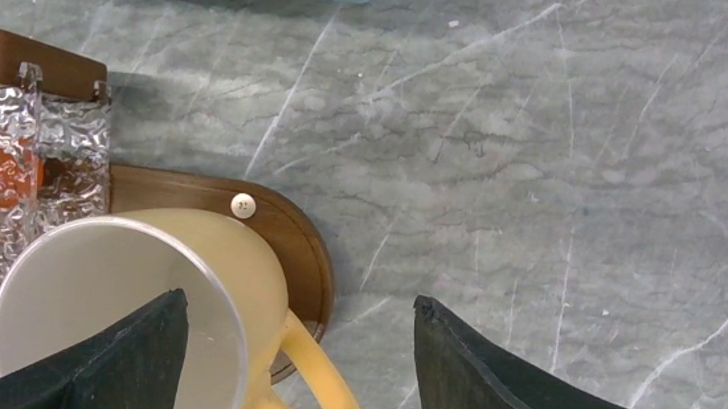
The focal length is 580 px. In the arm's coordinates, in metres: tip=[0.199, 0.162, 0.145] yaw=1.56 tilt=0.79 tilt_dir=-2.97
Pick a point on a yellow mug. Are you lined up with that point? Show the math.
Yellow mug: pixel (103, 262)
Where the gripper would land if it went straight down: (358, 243)
Offset right in the picture ≈ -0.076 m
Offset up in the picture ≈ 0.004 m
Picture right, in the arm's axes = (cos(yaw), sin(yaw)) = (cos(1.56), sin(1.56)) = (0.011, 1.000)
Picture up, in the arm's axes = (-sin(yaw), cos(yaw)) = (-1.000, 0.011)
Move = offset right × picture right + offset up × picture up = -0.076 × (0.011, 1.000) + 0.004 × (-1.000, 0.011) = (-0.005, -0.076) m
Goal = tip + move = (0.199, 0.162) + (-0.005, -0.076) = (0.194, 0.086) m
Distance to move = √((-0.005)² + (-0.076)²) = 0.076 m
Lined up (within 0.02 m)? 0.076 ≥ 0.02, so no
